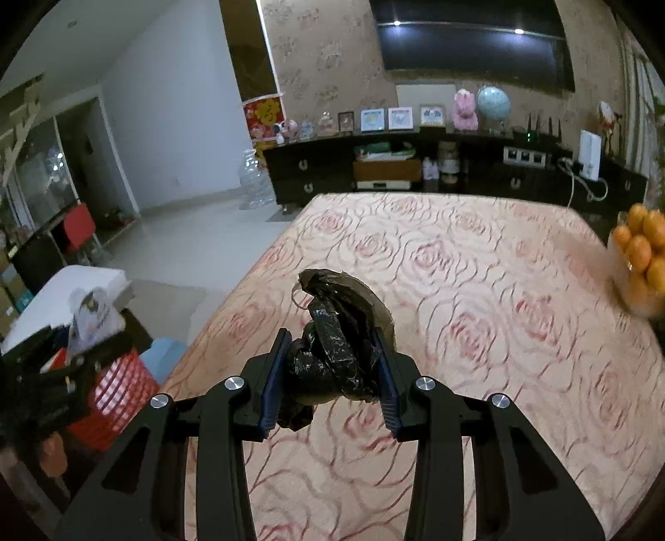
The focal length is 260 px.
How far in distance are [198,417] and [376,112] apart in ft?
4.581

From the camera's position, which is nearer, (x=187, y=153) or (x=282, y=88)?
(x=282, y=88)

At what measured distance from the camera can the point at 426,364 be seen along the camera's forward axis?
22.1 centimetres

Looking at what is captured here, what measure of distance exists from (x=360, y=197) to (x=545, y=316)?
44.9 cm

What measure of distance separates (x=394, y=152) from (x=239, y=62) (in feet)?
4.565

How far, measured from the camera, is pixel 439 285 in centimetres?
29.9

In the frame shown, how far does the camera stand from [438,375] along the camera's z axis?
0.680 feet

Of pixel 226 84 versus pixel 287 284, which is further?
pixel 226 84

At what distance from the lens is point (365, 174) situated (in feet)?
4.282

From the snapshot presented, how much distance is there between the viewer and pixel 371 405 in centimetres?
20.0

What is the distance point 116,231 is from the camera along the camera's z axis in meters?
2.801

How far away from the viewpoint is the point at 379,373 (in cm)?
9.0

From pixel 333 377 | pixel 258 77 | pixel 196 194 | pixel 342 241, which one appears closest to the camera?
pixel 333 377

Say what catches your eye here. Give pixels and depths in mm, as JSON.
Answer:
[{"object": "rose-patterned table", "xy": [477, 283], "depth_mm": 288}, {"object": "black bag", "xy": [332, 345], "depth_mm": 96}]

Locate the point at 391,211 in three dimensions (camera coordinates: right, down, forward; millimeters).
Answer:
(120, -123, 482)

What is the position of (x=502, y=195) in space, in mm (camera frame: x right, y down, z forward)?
(824, -377, 989)

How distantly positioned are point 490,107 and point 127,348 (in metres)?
1.476

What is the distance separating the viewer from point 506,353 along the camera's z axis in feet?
0.669
